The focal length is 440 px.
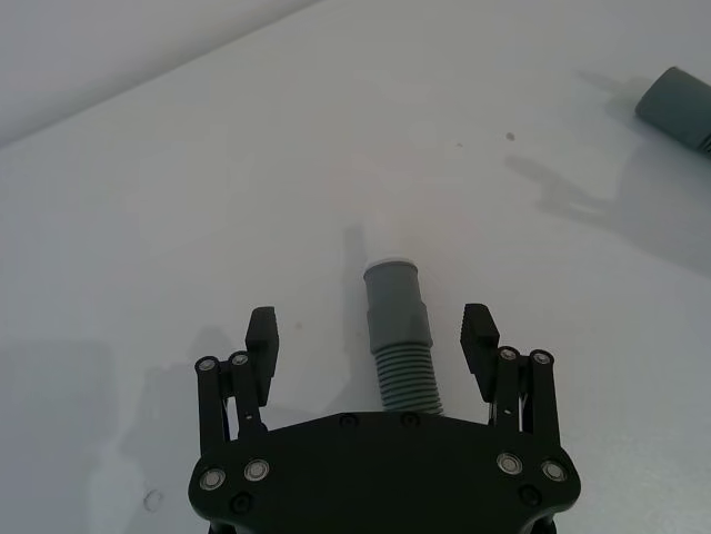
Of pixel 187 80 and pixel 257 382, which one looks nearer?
pixel 257 382

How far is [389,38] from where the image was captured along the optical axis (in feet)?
1.095

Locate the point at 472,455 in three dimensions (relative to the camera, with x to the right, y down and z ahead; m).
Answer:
(0.028, 0.047, 0.105)

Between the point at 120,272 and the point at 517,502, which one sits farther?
the point at 120,272

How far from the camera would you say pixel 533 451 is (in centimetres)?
10.7

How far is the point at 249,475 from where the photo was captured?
10.2 centimetres

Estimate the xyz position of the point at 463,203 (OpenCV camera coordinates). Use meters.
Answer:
(0.065, -0.035, 0.267)

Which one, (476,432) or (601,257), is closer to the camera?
(476,432)

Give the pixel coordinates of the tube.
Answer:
(399, 333)

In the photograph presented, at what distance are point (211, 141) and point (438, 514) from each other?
0.281 metres

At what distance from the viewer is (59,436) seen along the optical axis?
0.225 meters

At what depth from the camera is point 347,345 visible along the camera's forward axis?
0.762 feet

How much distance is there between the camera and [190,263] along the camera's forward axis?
0.857 ft

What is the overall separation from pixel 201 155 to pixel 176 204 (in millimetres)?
42

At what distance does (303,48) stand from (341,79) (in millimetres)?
43

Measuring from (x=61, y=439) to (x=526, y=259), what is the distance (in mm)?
266

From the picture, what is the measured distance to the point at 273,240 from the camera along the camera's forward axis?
265 millimetres

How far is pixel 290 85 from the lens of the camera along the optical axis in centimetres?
32.3
